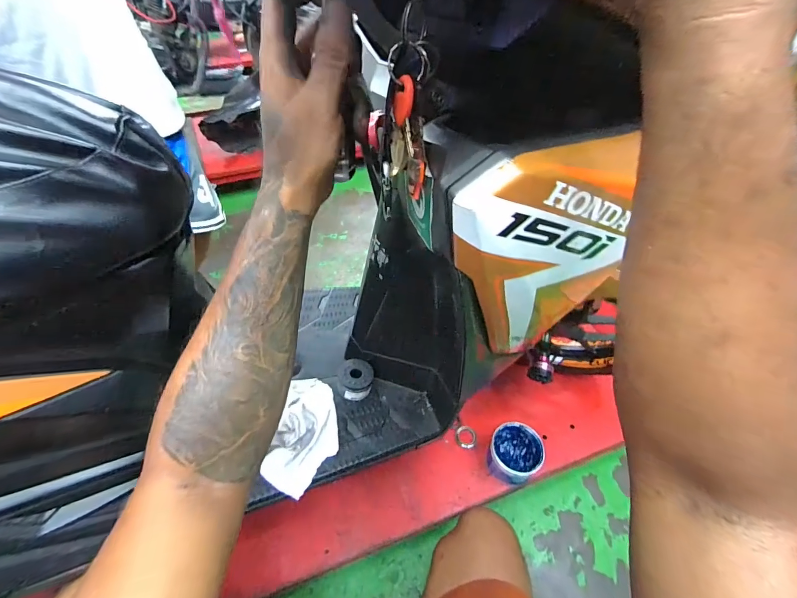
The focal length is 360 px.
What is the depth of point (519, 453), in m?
0.709
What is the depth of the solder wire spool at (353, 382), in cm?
60.7
